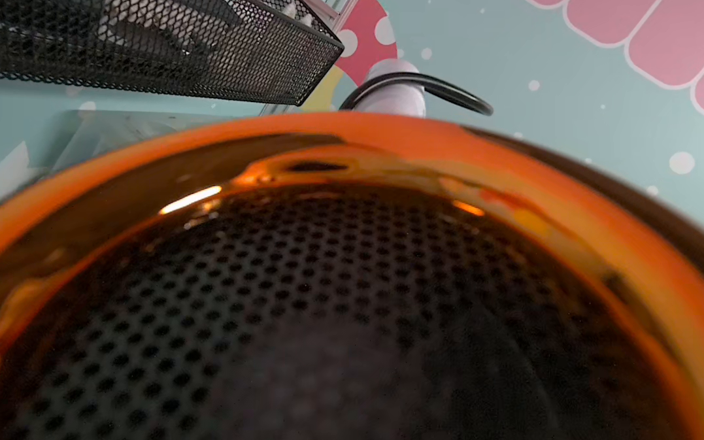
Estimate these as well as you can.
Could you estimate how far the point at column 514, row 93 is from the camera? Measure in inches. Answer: In camera coordinates, the point at column 514, row 93 has a depth of 28.2 in.
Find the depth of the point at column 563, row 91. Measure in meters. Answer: The range from the camera to the point at column 563, row 91 is 0.697 m.
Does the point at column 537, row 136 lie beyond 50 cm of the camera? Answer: yes
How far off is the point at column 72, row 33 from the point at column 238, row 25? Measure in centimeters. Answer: A straight line from the point at column 238, row 25 to the point at column 72, row 33 would be 11.9 cm long.
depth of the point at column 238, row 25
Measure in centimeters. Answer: From where the picture was taken, the point at column 238, row 25 is about 28.7 cm away.
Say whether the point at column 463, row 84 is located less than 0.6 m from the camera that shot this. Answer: no
